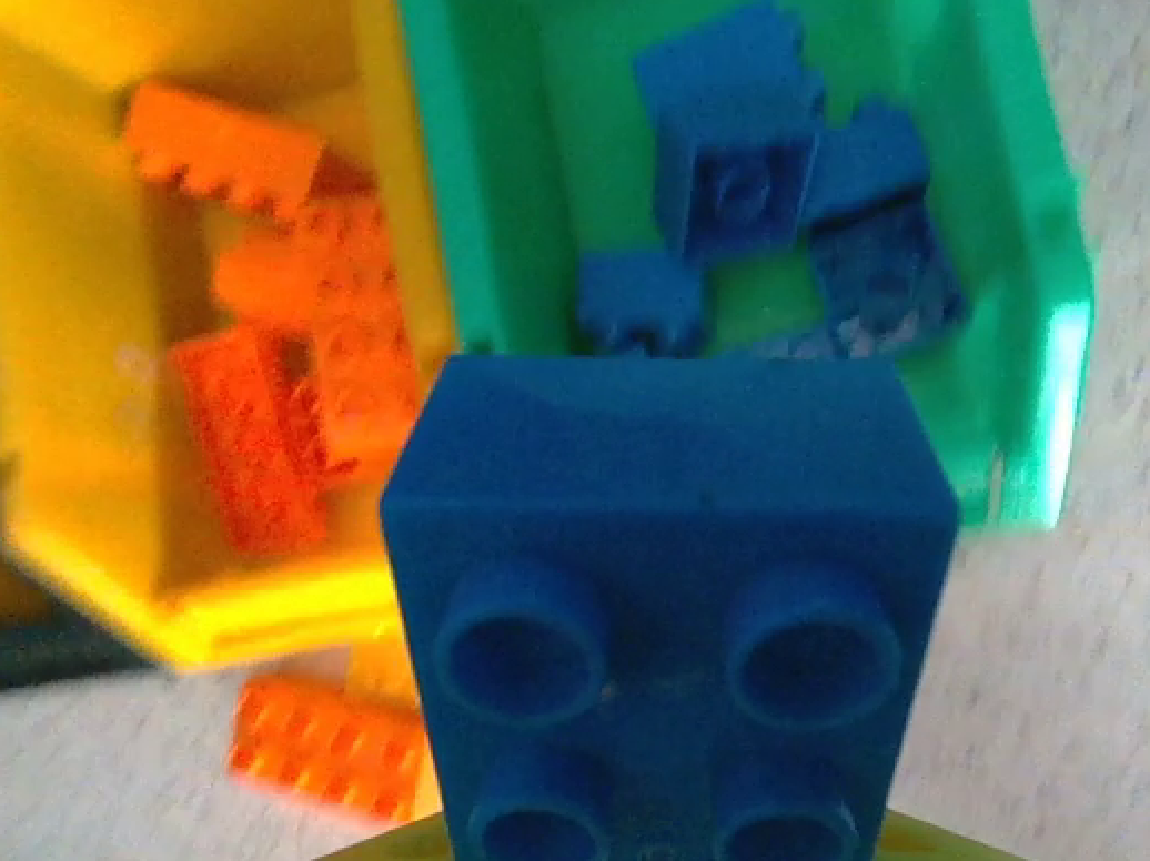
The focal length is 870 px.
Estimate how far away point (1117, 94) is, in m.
0.224
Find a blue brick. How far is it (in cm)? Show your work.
Pixel: (669, 633)
Edges: (422, 704), (911, 704)
Span in pixels = 911 − 422 = 489 px
Real span ≈ 3.2 cm
Depth = focal length × real span / span in pixels = 870 × 3.2 / 489 = 5.7 cm
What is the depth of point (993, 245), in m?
0.179
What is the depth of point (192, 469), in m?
0.253
